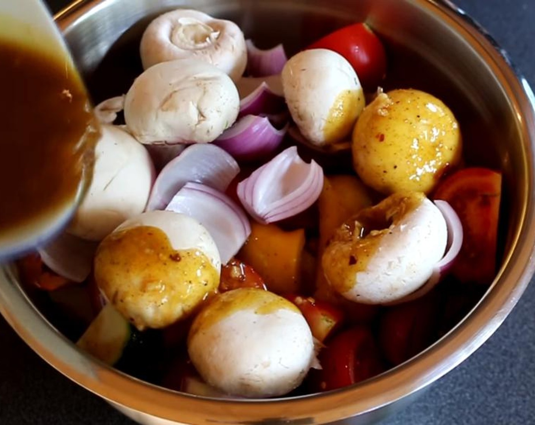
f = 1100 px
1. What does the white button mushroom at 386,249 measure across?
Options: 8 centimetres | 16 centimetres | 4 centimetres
4 centimetres
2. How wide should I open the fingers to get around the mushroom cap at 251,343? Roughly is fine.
4 centimetres
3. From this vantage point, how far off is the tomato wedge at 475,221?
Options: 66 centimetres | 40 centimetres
40 centimetres
